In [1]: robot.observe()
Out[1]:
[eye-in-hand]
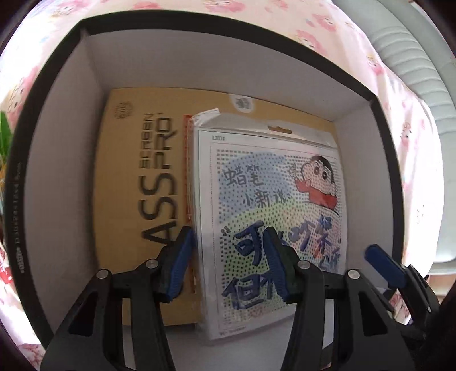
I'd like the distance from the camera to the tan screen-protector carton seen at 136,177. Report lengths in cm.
About 12.5 cm.
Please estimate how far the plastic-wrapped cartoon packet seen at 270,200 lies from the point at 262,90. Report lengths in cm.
About 10.9 cm.
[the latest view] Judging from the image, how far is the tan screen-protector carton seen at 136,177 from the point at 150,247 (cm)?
About 5.5 cm.
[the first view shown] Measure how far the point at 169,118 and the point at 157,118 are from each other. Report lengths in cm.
About 1.2 cm.
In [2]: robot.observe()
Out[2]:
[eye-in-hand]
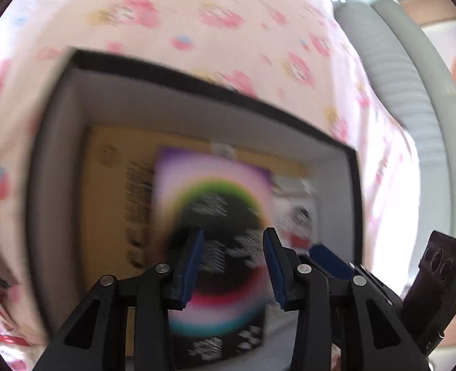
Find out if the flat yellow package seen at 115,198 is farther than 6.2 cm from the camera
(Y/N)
Y.
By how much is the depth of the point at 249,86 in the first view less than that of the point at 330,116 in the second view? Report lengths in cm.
20.6 cm.
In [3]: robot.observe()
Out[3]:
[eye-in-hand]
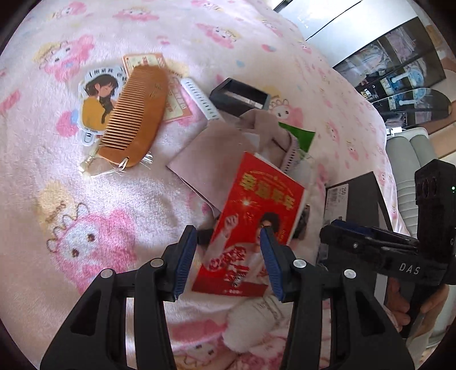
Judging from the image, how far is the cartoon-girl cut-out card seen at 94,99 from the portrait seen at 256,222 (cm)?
About 19.7 cm.
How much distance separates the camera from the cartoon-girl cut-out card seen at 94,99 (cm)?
About 11.6 cm.
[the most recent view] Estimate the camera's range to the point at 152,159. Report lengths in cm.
About 14.4 cm.
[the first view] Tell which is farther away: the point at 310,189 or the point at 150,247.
The point at 310,189.
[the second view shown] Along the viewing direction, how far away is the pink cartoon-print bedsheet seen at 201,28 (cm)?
About 22.4 cm.
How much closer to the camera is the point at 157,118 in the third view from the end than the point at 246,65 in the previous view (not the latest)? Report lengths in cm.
12.6 cm.
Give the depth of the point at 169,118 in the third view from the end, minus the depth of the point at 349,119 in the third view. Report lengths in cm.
-43.1 cm.
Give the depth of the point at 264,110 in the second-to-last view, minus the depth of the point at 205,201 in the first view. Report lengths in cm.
2.4 cm.
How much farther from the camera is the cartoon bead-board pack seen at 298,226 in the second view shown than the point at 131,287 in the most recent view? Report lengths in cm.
17.7 cm.
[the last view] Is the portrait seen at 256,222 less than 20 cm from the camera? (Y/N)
Y.
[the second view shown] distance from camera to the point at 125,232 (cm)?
About 14.8 cm.
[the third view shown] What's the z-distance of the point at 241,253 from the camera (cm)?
About 15.4 cm.
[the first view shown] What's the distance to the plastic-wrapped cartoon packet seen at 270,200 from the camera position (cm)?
About 14.2 cm.
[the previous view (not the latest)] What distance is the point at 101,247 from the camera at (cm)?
About 13.6 cm.
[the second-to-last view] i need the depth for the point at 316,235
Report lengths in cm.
About 26.2 cm.
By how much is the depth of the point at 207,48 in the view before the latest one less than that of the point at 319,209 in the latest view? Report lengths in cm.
3.4 cm.
